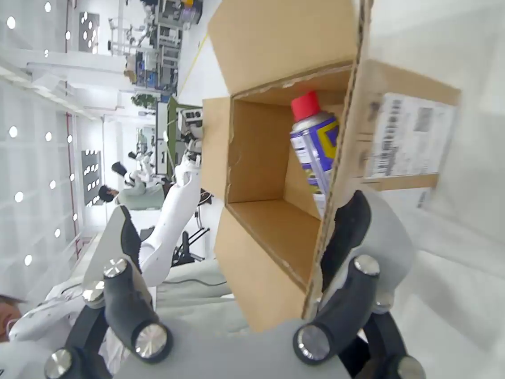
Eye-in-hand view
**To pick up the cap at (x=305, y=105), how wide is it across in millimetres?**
approx. 34 millimetres

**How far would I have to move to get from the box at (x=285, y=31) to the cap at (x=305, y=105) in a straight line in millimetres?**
approx. 95 millimetres

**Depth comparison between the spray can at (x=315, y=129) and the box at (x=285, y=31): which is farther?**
the spray can

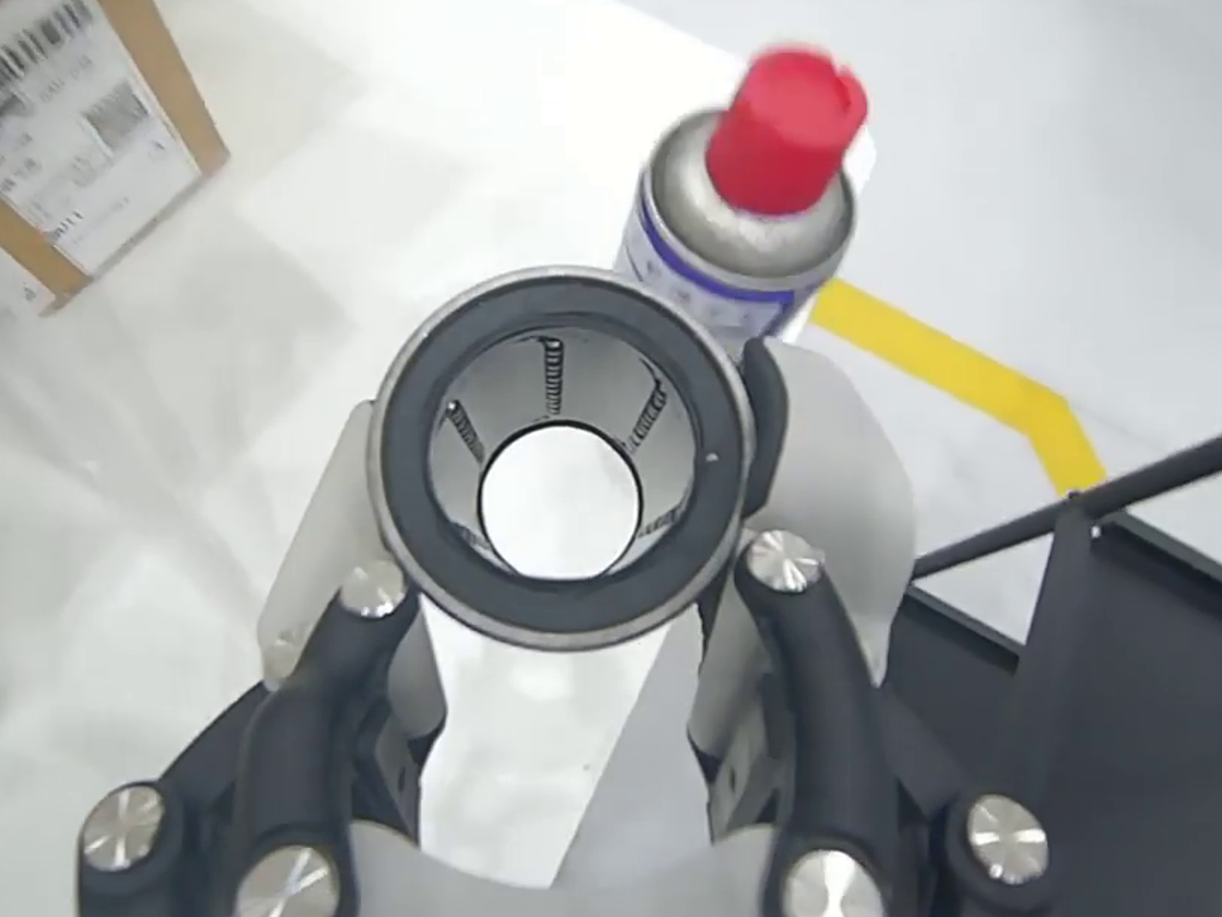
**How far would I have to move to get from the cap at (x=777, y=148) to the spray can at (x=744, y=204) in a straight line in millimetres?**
approx. 19 millimetres

